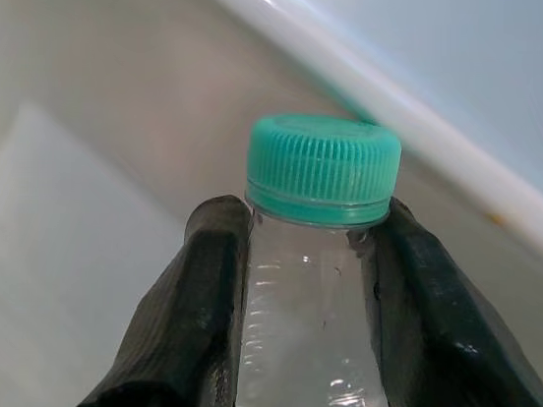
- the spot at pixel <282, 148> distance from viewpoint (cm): 7
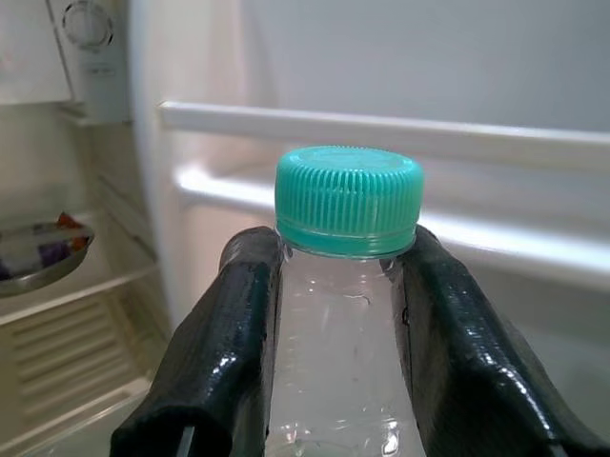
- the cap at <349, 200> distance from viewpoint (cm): 7
